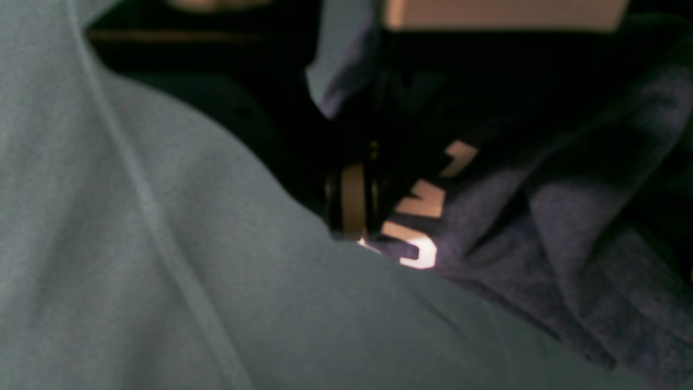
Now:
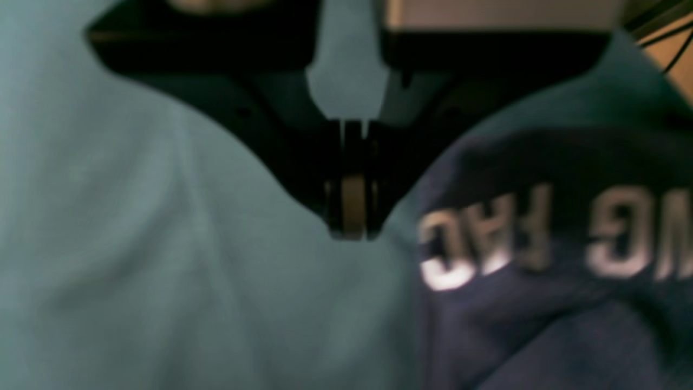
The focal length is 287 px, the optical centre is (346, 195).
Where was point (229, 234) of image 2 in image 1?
[187, 211]
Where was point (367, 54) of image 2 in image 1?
out of view
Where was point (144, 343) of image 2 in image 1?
[100, 370]
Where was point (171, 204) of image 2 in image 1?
[96, 184]
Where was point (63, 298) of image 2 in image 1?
out of view
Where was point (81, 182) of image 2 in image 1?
out of view
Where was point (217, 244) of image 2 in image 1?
[172, 226]
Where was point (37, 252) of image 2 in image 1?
out of view
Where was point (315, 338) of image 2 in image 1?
[319, 312]
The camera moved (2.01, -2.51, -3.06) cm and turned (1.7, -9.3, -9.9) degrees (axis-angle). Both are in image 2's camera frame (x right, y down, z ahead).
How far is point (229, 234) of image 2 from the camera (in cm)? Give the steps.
In image 1: (187, 211)
Lens distortion: small
Without the rotation = (187, 211) rotated by (-1.7, 9.3, 9.9) degrees = (242, 196)
Shift in y = 196 - 234 = -38 px
Pixels from centre = 196 - 195 = 1 px
Depth = (focal length * move down - pixels from centre * move ahead) / shift = (287 * (-2.51) - 1 * (-3.06)) / (-38) = (-720.37 - (-3.06)) / (-38) = -717.31 / (-38) = 18.9 cm
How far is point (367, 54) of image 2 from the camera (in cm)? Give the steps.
In image 1: out of view, so can't triangulate
Estimated depth ~ 17.6 cm
